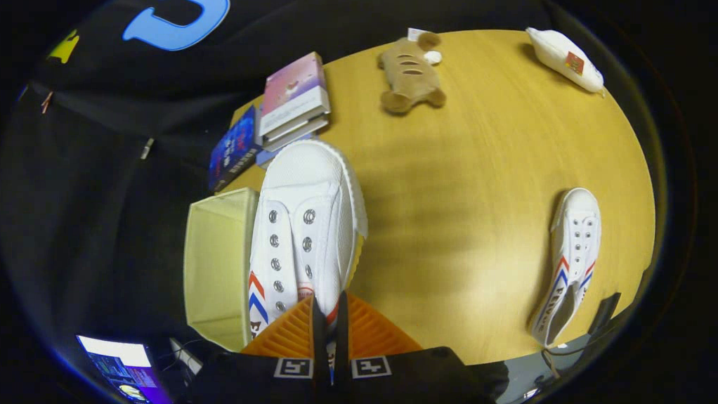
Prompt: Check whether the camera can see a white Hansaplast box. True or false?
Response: False

Prompt: At which pixel can you see the cream storage box, and how far away, in millimeters?
Response: (218, 267), 396 mm

